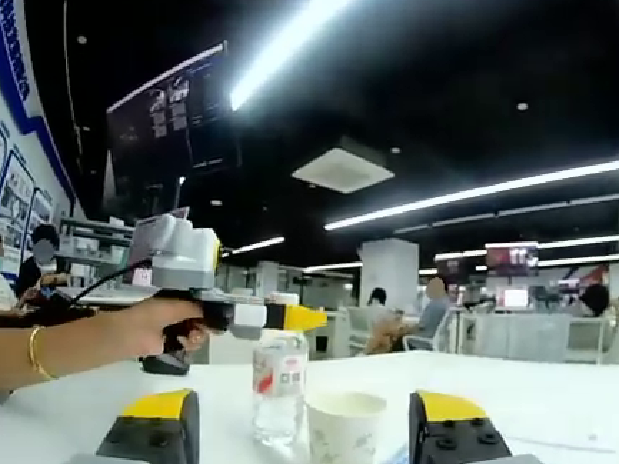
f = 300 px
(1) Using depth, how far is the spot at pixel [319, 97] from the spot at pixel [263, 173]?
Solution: Estimated: 1.75 metres.
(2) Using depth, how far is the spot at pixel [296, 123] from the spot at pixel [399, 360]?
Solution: Estimated: 2.80 metres.
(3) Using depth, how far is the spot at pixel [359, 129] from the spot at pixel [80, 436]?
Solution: Estimated: 3.35 metres.
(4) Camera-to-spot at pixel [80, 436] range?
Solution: The spot at pixel [80, 436] sits about 0.19 metres away.
